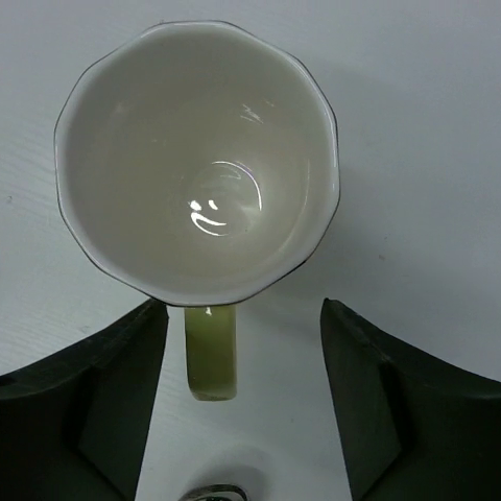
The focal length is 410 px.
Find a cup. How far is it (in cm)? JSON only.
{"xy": [197, 143], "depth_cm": 13.5}
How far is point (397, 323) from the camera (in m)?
0.229
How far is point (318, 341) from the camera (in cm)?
22.9
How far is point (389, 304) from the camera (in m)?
0.229
